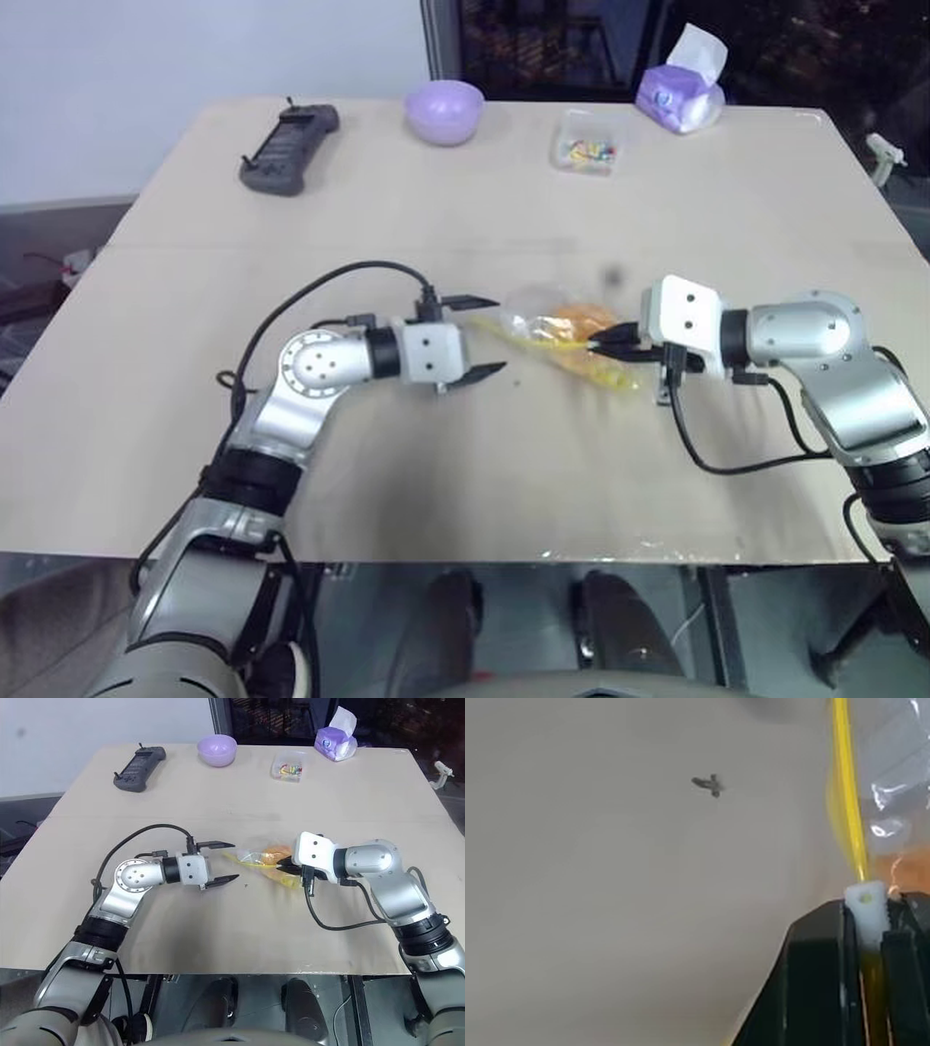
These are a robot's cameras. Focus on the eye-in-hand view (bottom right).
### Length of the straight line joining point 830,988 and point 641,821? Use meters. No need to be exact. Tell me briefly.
Best guess: 0.12 meters.

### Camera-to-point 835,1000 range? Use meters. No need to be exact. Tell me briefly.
Roughly 0.07 meters.

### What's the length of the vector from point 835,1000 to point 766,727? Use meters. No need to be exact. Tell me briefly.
Around 0.14 meters, point to point.

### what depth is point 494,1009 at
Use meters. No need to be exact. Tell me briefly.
Roughly 0.16 meters.

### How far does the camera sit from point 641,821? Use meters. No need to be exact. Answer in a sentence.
The depth is 0.18 meters.

